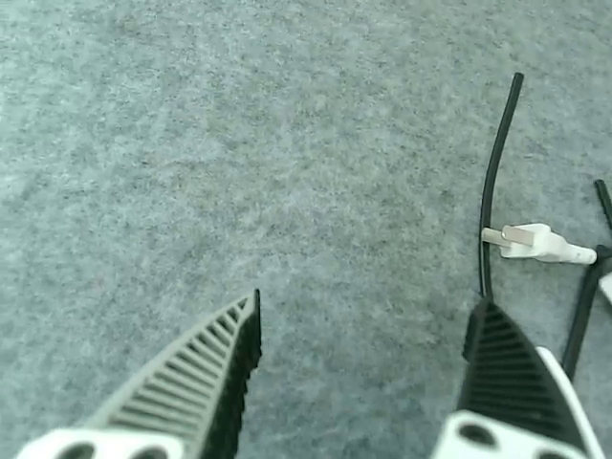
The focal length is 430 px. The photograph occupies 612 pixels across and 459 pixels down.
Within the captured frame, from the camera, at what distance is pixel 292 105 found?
22.3cm

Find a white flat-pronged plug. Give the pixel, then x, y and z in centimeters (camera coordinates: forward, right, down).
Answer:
(535,244), at (18.8, 10.0, 0.6)

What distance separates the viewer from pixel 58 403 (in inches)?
5.82

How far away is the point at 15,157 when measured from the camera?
0.604 ft

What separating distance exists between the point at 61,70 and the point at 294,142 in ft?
0.384

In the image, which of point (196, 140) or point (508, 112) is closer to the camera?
point (196, 140)

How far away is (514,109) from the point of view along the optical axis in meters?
0.252

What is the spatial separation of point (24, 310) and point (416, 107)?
0.679ft

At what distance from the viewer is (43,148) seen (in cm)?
18.8

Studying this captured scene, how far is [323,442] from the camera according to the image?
0.157 metres

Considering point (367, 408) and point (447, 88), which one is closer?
point (367, 408)

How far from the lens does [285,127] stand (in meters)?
0.216

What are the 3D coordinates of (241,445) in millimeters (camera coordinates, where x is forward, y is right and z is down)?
(152, -22, 75)

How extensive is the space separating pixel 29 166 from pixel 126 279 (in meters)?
0.067

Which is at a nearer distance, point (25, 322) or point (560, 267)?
point (25, 322)

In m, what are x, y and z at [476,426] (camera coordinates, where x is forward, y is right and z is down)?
(0.075, 0.030, 0.034)

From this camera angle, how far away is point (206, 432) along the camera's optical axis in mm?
77
